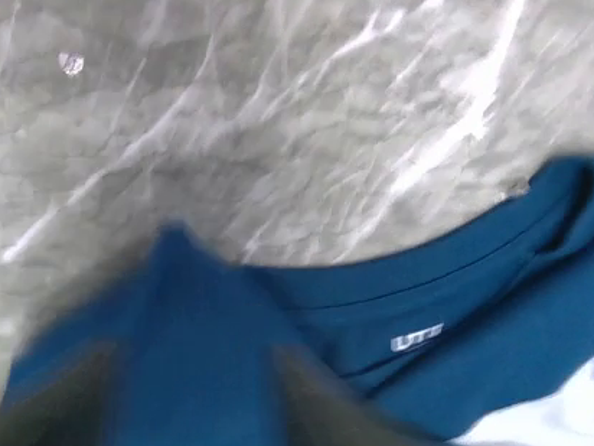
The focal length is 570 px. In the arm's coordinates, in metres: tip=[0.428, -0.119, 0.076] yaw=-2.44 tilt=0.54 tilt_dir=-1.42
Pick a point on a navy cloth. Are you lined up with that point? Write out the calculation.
Navy cloth: at (561, 276)
Spot straight below the gripper: (164, 296)
Offset right in the image: about 0.174 m
Offset up in the image: about -0.017 m (as if seen from straight overhead; perspective puts the point's pixel above the landing spot)
Image right, in the arm's axes = (cos(yaw), sin(yaw)) = (cos(-2.44), sin(-2.44)) = (-0.764, -0.645)
Image up, in the arm's axes = (-sin(yaw), cos(yaw)) = (0.645, -0.764)
Move = offset right * image right + offset up * image up = 0.174 * (-0.764, -0.645) + (-0.017) * (0.645, -0.764) = (-0.144, -0.099) m
Goal = tip + move = (0.428, -0.119) + (-0.144, -0.099) = (0.284, -0.218) m
Distance to move = sqrt((-0.144)^2 + (-0.099)^2) = 0.175 m
Lined up (within 0.02 m)? 0.175 >= 0.02, so no
